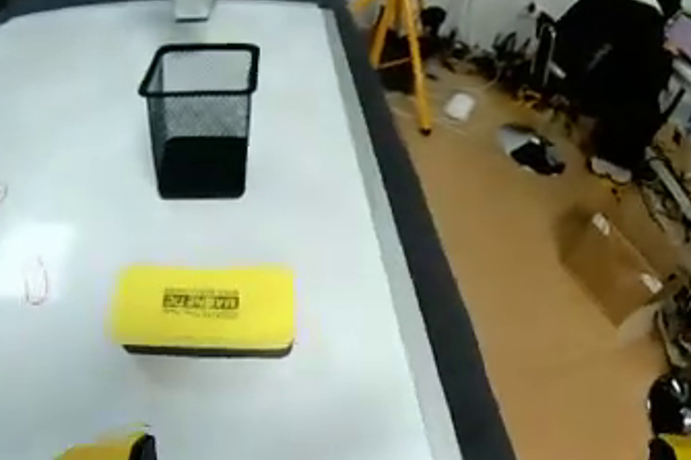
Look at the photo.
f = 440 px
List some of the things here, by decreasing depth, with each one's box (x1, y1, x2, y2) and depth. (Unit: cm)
- cardboard box: [561, 212, 664, 336]; 137.8 cm
- black mesh pen holder: [138, 43, 260, 200]; 23.8 cm
- yellow whiteboard eraser: [109, 266, 295, 357]; 22.2 cm

